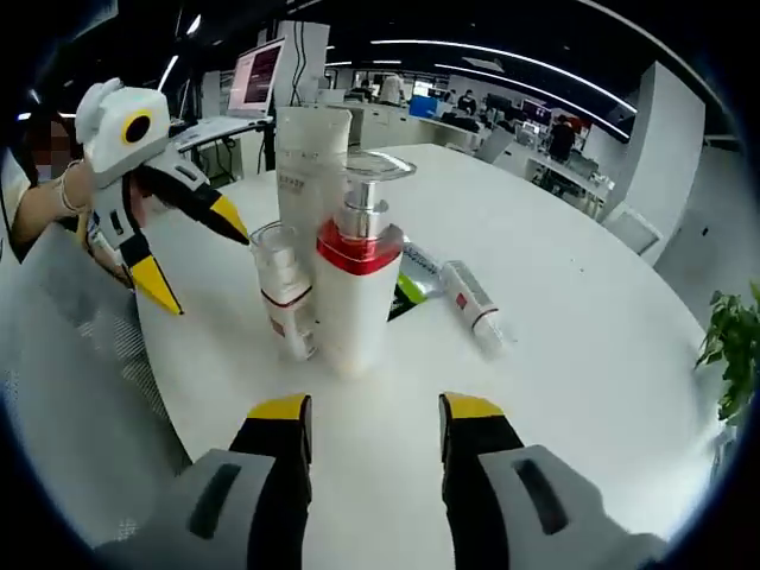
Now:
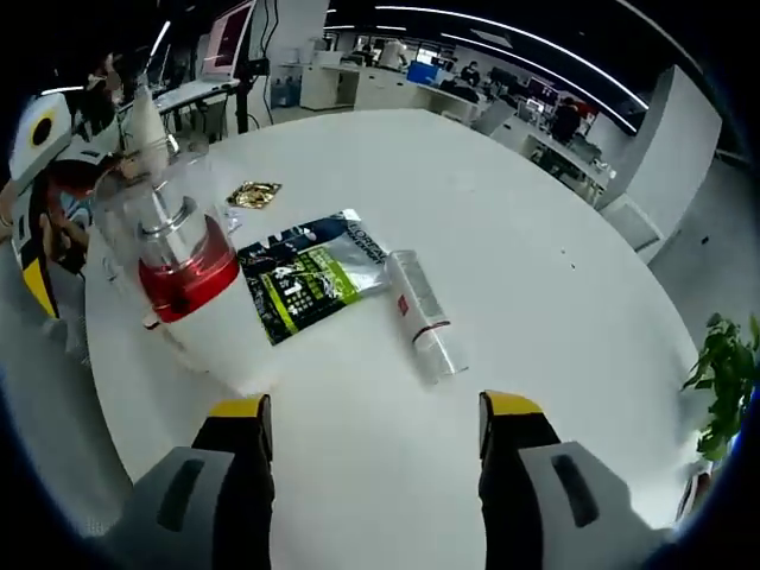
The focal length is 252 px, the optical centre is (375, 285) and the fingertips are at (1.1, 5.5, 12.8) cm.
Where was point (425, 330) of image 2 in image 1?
[481, 316]
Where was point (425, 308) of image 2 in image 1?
[479, 300]
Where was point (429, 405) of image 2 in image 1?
[489, 378]
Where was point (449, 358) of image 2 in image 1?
[503, 335]
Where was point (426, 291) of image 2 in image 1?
[477, 288]
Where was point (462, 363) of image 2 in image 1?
[514, 337]
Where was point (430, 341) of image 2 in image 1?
[486, 324]
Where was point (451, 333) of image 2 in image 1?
[501, 318]
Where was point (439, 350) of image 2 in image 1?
[494, 332]
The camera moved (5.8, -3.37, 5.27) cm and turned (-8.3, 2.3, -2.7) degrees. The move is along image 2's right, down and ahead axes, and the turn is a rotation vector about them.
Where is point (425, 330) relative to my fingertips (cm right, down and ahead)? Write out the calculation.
Same point in image 1: (481, 316)
Lens distortion: small
Without the rotation = (481, 316) rotated by (8.3, -2.3, 2.7) degrees = (468, 284)
Shift in y = 284 - 330 = -46 px
Pixels from centre = 284 - 285 = -1 px
Depth = (focal length * move down - pixels from centre * move ahead) / shift = (252 * (-3.37) - (-1) * 5.27) / (-46) = (-849.24 - (-5.27)) / (-46) = -843.97 / (-46) = 18.3 cm
Right of the camera = (x - centre x) * depth / focal length = (425 - 375) * 18.3 / 252 = 3.6 cm
Down from the camera = (y - centre y) * depth / focal length = (330 - 285) * 18.3 / 252 = 3.3 cm
Offset = (right, down, depth) - fingertips = (3.6, 3.3, 18.3) - (1.1, 5.5, 12.8) = (2.5, -2.2, 5.5) cm
Is that point where the fingertips would close? no
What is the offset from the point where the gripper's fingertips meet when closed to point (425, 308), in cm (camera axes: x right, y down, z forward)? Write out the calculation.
Same point in image 1: (479, 300)
Lens distortion: too large to triangulate
Depth by eye ≈ 19.4 cm
Right of the camera = (x - centre x) * depth / focal length = (425 - 375) * 19.4 / 252 = 3.8 cm
Down from the camera = (y - centre y) * depth / focal length = (308 - 285) * 19.4 / 252 = 1.8 cm
Offset = (right, down, depth) - fingertips = (3.8, 1.8, 19.4) - (1.1, 5.5, 12.8) = (2.7, -3.7, 6.6) cm
Is that point where the fingertips would close? no
